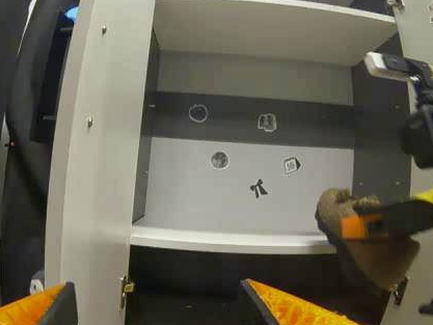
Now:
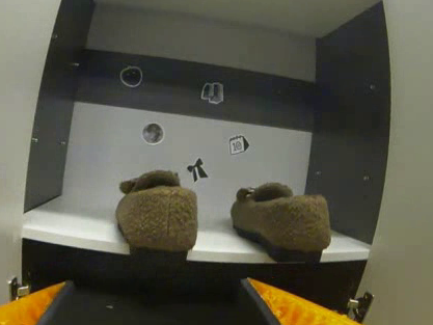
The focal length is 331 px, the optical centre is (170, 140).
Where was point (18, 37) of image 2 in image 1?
[126, 93]
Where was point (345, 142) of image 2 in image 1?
[380, 155]
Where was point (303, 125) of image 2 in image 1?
[346, 143]
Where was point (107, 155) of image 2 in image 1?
[183, 180]
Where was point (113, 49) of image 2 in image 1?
[179, 90]
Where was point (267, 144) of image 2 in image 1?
[316, 163]
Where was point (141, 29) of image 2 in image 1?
[202, 71]
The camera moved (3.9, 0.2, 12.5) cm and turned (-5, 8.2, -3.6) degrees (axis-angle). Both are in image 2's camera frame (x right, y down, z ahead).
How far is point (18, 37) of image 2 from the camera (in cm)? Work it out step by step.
Same point in image 1: (126, 93)
Lens distortion: too large to triangulate
Depth by eye ≈ 29.6 cm
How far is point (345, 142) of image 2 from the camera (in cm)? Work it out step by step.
Same point in image 1: (380, 155)
Lens distortion: too large to triangulate
Depth by eye ≈ 53.8 cm
